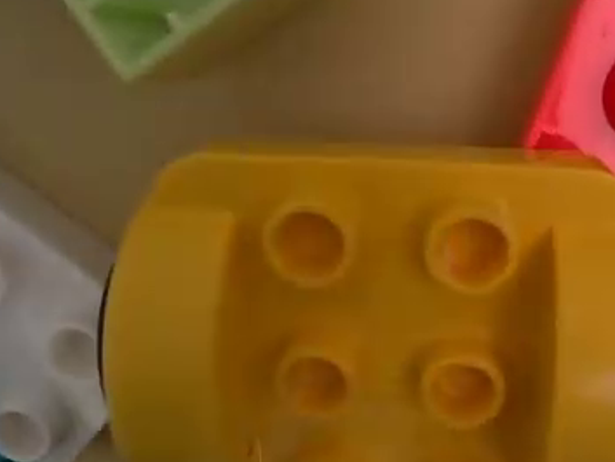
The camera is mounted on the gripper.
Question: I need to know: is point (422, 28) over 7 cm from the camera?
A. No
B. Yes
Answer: B

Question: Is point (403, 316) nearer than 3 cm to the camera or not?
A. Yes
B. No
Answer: B

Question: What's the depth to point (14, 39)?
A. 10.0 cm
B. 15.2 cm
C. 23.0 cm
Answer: A

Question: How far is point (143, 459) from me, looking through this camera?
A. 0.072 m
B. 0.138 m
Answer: A

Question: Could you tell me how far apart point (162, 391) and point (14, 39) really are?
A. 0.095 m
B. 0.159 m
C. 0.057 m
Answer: C

